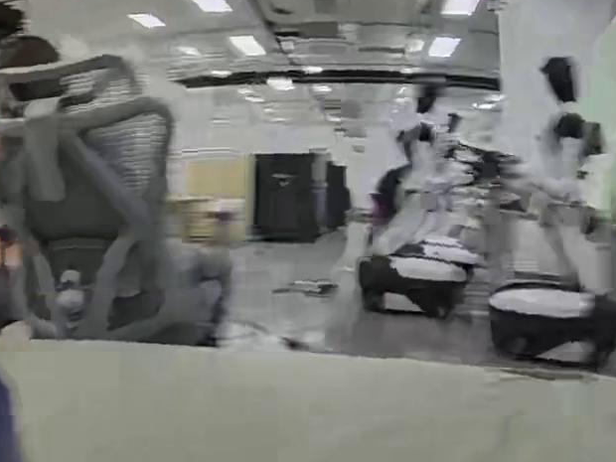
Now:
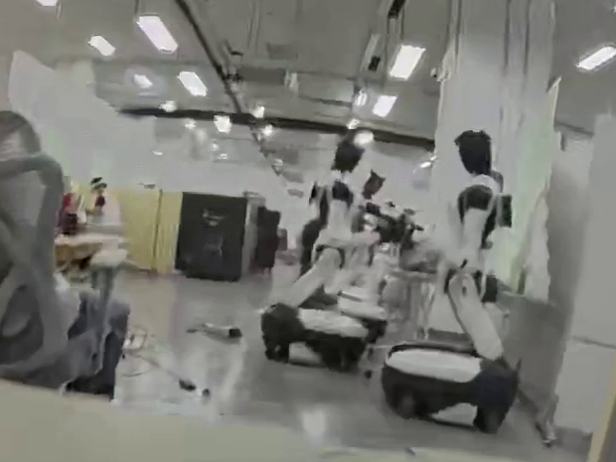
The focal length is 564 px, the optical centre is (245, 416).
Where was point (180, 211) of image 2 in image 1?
[252, 173]
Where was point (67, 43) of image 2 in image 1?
[112, 22]
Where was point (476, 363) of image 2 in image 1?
[584, 298]
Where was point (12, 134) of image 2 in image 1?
[114, 79]
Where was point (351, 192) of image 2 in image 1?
[434, 133]
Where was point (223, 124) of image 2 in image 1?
[280, 84]
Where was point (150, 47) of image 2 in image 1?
[199, 13]
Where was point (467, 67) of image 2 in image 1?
out of view
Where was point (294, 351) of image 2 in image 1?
[391, 301]
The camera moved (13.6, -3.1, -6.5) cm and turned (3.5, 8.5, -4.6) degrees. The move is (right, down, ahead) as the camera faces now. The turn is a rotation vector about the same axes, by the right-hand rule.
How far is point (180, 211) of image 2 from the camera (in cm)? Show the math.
Match in image 1: (252, 173)
Lens distortion: too large to triangulate
Depth ~ 719.3 cm
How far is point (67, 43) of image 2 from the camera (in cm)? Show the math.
Match in image 1: (112, 22)
Lens distortion: too large to triangulate
Depth ~ 642.7 cm
